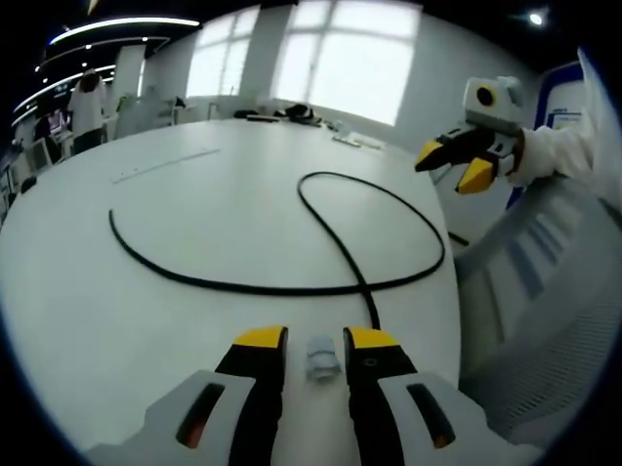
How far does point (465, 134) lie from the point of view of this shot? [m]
0.173 m
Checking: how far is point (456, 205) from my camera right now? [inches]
77.7 in
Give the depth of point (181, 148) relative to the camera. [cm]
46.0 cm
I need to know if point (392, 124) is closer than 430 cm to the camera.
yes
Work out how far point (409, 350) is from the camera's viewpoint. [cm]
14.1 cm
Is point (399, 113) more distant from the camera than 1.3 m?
yes
